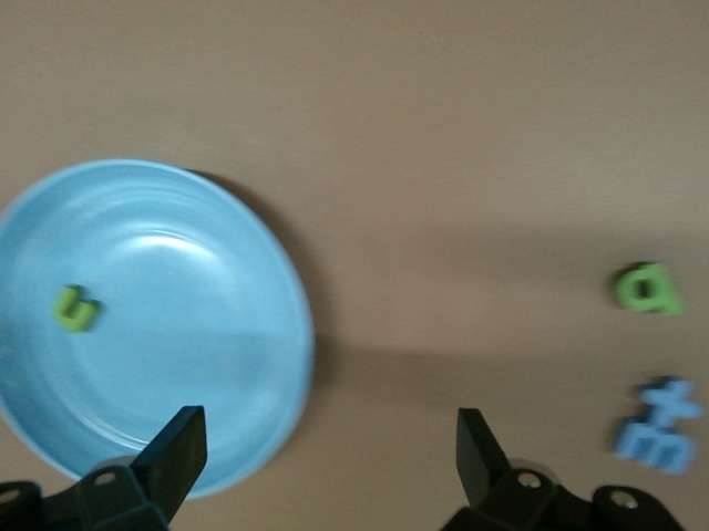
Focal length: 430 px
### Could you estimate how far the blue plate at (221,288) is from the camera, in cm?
25.4 cm

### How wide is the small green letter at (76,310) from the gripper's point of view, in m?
0.027 m

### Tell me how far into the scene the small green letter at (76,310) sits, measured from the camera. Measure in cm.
26.1 cm

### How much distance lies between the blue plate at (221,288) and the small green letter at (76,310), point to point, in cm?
9.2 cm

